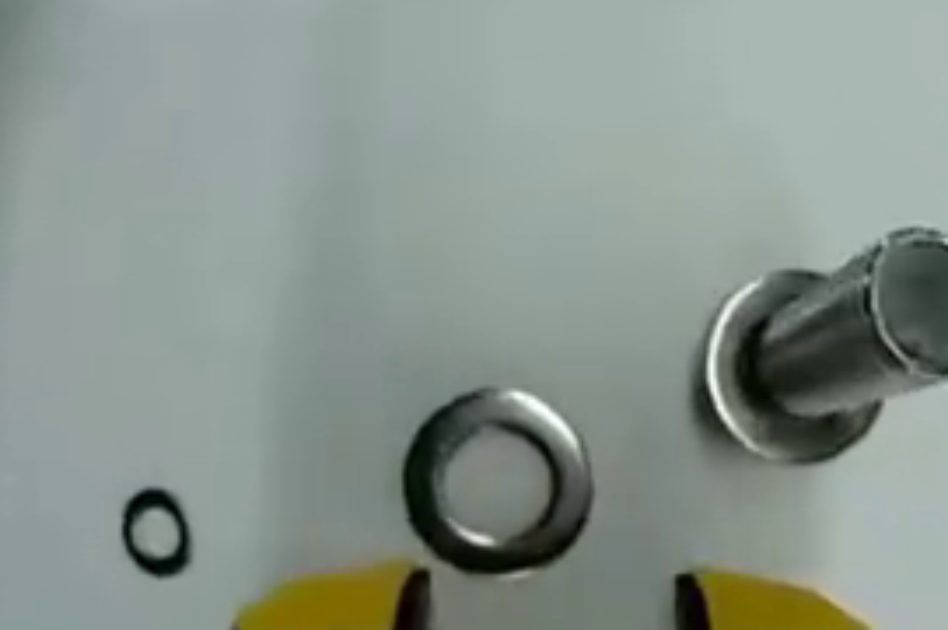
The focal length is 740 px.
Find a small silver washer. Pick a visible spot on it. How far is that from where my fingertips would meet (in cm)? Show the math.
Where the fingertips would meet: at (541, 592), depth ≈ 12.5 cm
Small silver washer: at (487, 411), depth ≈ 14.0 cm
Forward = object depth − fingertip depth = 14.0 − 12.5 = 1.5 cm
Right of the fingertips ≈ -1.0 cm
Down from the fingertips ≈ -3.1 cm
Straight-line distance = √(forward² + right² + down²) = √(1.5² + (-1.0)² + (-3.1)²) = 3.6 cm
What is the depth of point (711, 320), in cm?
14.3
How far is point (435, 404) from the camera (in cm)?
14.2
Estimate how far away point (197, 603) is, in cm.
13.3
